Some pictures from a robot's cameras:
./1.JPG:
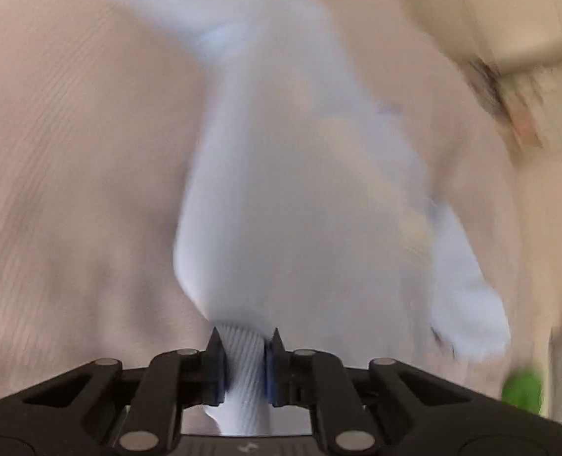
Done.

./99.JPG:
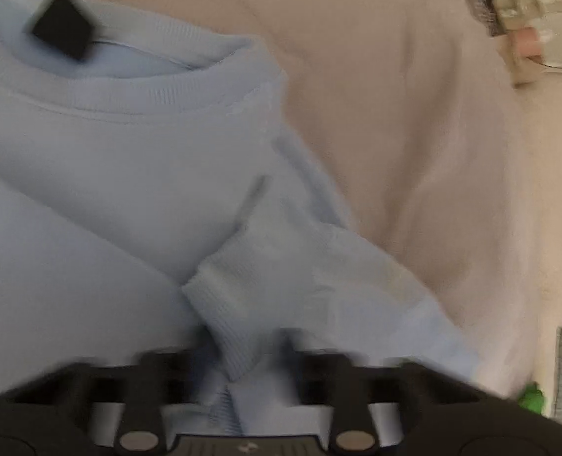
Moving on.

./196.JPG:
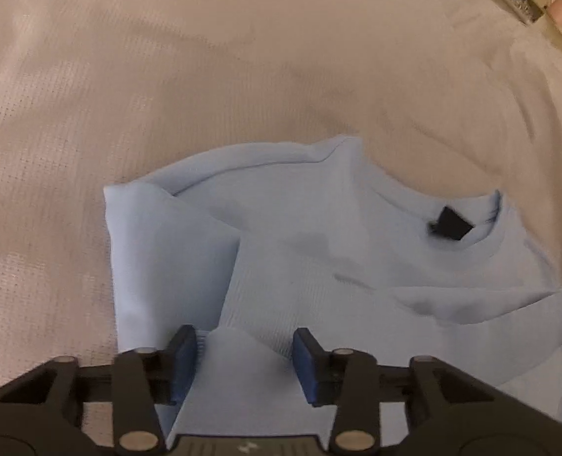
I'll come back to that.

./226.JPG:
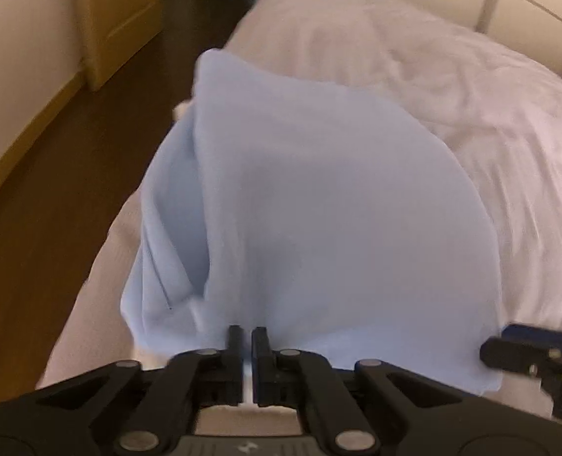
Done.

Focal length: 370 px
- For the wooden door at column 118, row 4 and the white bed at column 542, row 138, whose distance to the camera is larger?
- the wooden door
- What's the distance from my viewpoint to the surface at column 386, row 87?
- 51.2cm
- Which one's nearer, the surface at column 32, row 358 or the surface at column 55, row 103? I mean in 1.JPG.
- the surface at column 32, row 358
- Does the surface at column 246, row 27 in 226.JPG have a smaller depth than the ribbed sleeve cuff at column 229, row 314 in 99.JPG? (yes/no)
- no
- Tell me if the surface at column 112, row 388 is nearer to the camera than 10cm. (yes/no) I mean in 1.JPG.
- yes
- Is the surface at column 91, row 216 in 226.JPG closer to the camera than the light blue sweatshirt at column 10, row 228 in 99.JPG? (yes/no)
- no
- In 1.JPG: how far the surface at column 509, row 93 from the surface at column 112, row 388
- 186.7cm
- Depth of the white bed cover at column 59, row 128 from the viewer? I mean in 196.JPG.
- 15.8cm
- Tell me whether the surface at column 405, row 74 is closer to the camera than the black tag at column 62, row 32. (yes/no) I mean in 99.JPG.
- no
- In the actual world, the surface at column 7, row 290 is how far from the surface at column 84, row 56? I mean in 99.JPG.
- 10.0cm
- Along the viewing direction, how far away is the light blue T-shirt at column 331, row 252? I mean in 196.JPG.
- 19.8cm
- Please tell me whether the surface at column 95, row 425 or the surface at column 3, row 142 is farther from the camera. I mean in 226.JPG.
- the surface at column 3, row 142
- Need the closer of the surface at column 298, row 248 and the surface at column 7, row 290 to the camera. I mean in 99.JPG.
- the surface at column 7, row 290
